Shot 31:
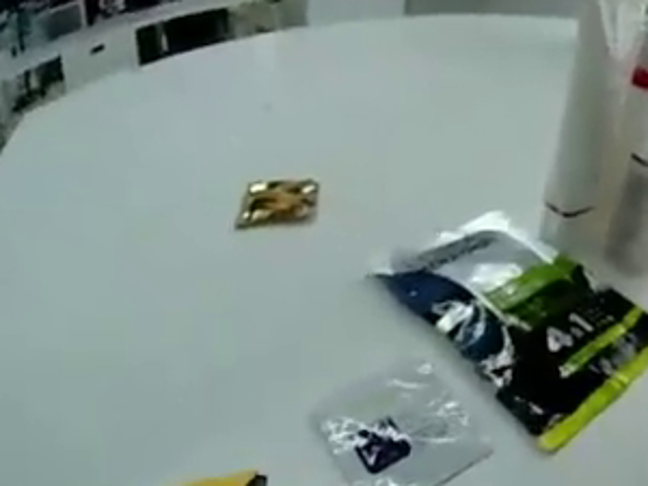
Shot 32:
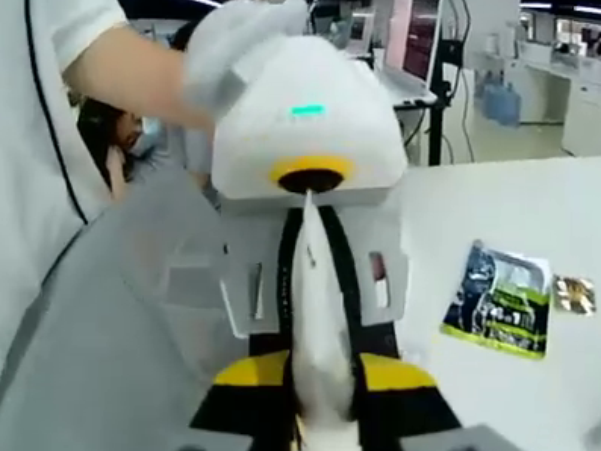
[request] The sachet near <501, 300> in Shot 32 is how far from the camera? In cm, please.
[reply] roughly 29.1 centimetres
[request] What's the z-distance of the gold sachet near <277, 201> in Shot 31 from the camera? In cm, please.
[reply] roughly 36.8 centimetres
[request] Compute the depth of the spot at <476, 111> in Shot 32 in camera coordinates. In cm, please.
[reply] roughly 320.1 centimetres
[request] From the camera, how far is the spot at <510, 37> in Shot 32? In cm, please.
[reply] roughly 263.8 centimetres
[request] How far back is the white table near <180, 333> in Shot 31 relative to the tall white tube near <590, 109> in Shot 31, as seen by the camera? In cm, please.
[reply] roughly 4.5 centimetres
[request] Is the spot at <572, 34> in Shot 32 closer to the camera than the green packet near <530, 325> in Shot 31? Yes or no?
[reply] no
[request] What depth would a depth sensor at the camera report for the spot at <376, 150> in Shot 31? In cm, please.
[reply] roughly 43.1 centimetres
